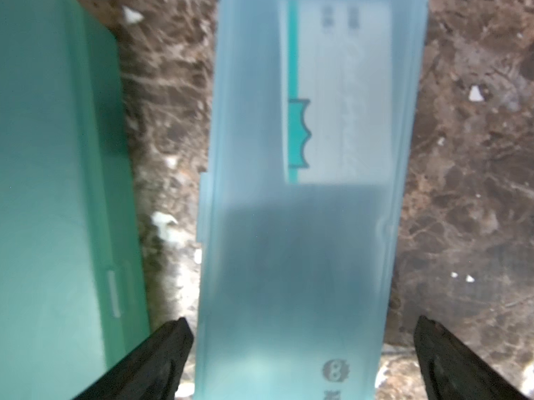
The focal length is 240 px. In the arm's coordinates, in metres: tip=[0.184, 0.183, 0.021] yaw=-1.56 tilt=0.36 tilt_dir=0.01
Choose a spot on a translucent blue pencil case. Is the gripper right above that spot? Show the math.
Translucent blue pencil case: at (322, 41)
Where the gripper would land: (300, 305)
Offset right in the image ≈ 0.007 m
Offset up in the image ≈ 0.101 m
Image right, in the arm's axes = (cos(yaw), sin(yaw)) = (cos(-1.56), sin(-1.56)) = (0.011, -1.000)
Image up, in the arm's axes = (-sin(yaw), cos(yaw)) = (1.000, 0.011)
Move = offset right × image right + offset up × image up = 0.007 × (0.011, -1.000) + 0.101 × (1.000, 0.011) = (0.101, -0.006) m
New position = tip + move = (0.184, 0.183) + (0.101, -0.006) = (0.285, 0.177) m
Distance to move = √(0.101² + (-0.006)²) = 0.101 m
Lined up (within 0.02 m)? 0.101 ≥ 0.02, so no
